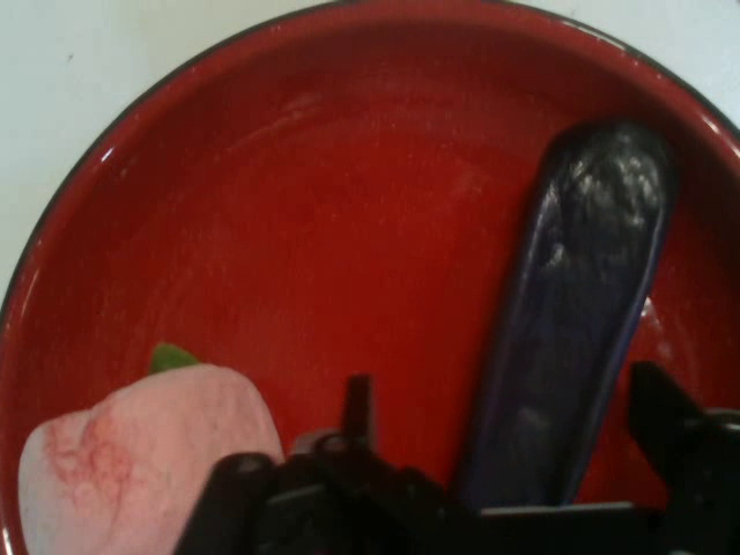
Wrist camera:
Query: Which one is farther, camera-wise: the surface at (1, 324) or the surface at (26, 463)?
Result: The surface at (1, 324)
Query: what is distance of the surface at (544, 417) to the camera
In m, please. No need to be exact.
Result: 0.19 m
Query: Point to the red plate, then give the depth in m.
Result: (232, 231), 0.24 m
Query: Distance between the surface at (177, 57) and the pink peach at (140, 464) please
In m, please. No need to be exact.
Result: 0.16 m
